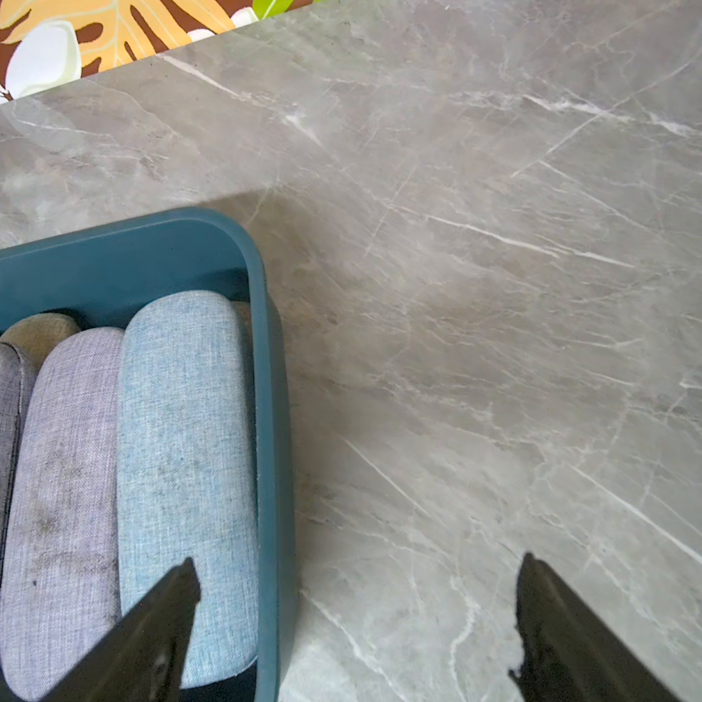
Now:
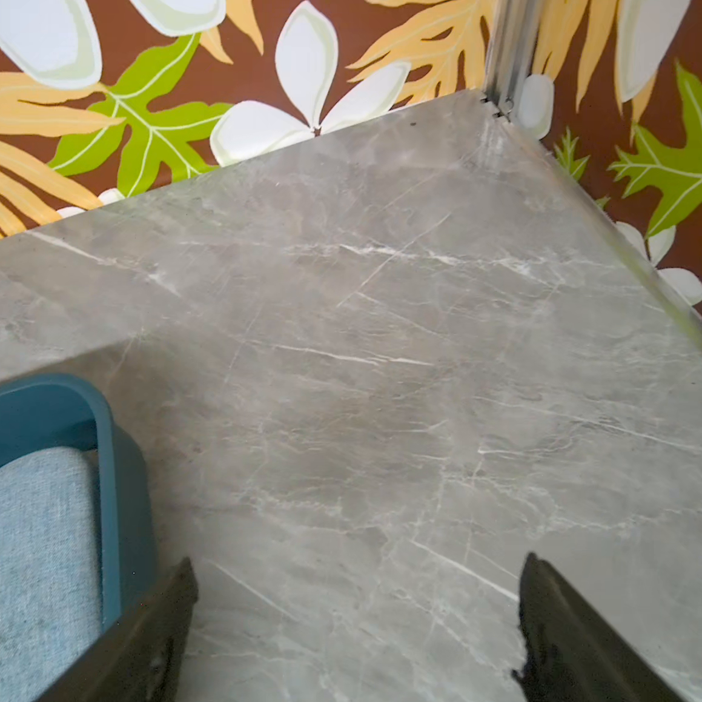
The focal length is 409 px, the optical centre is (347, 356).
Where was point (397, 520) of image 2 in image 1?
[559, 441]
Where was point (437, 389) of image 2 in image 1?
[635, 298]
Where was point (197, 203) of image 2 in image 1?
[345, 29]
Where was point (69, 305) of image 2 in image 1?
[202, 143]
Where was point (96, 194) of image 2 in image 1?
[229, 14]
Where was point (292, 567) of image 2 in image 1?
[429, 464]
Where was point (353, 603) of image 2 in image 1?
[495, 516]
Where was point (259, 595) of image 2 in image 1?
[391, 483]
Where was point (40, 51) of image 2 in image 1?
out of view
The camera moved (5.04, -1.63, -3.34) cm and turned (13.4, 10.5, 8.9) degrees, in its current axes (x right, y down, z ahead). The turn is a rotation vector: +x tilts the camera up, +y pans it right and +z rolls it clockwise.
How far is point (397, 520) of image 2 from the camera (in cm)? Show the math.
In image 1: (559, 441)
Lens distortion: small, but non-square pixels can throw off triangulation
Estimated depth ≈ 25.3 cm
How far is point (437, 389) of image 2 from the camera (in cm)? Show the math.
In image 1: (635, 298)
Lens distortion: small
With the camera's turn undone = (635, 298) rotated by (-13.4, -10.5, -8.9) degrees = (528, 361)
Shift in x = 528 − 437 = 91 px
Pixels from centre = 528 − 347 = 181 px
Depth = (focal length × move right − pixels from centre × move ahead) ÷ shift = (409 × 5.04 − 181 × (-3.34)) ÷ 91 = (2061.36 − (-604.54)) ÷ 91 = 2665.9 ÷ 91 = 29.3 cm
